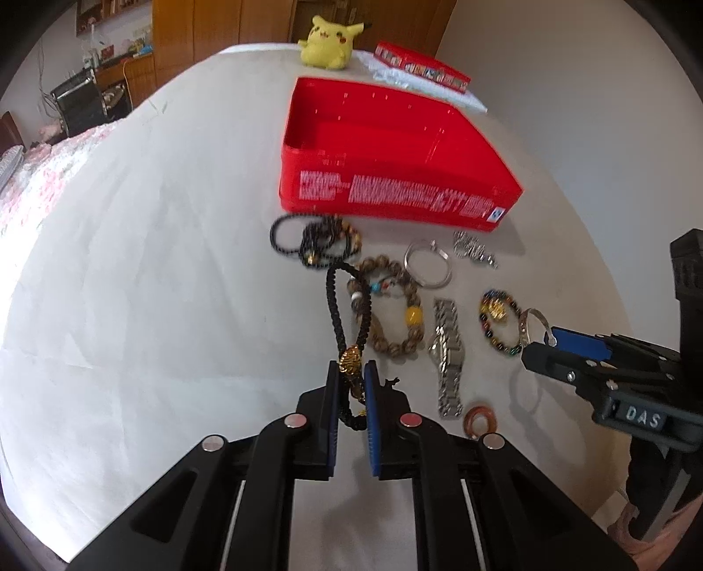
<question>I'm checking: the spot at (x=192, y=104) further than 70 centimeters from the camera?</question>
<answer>no</answer>
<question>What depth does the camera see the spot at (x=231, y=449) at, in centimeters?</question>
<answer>The camera is 6.6 centimeters from the spot at (x=231, y=449).</answer>
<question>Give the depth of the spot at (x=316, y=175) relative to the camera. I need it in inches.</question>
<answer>Looks like 7.9 inches.</answer>
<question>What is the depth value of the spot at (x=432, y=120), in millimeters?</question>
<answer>Estimated at 357 millimeters.</answer>
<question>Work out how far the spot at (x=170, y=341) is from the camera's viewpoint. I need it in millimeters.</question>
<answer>Roughly 161 millimeters.</answer>
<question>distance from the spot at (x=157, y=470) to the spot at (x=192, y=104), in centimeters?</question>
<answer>Best guess: 52.9 centimeters.</answer>
